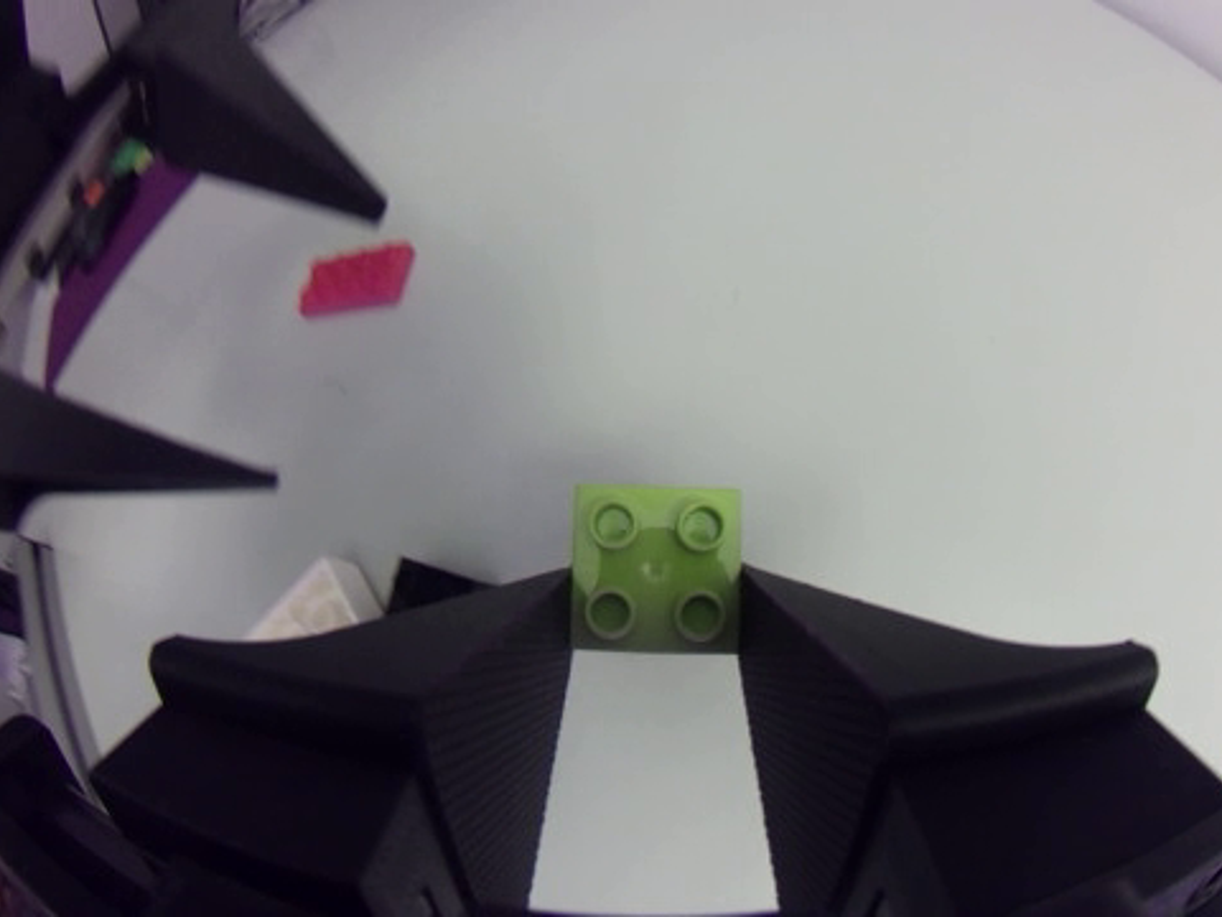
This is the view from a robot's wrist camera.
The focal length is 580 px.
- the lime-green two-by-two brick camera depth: 10.8 centimetres
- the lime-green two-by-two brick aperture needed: 3.1 centimetres
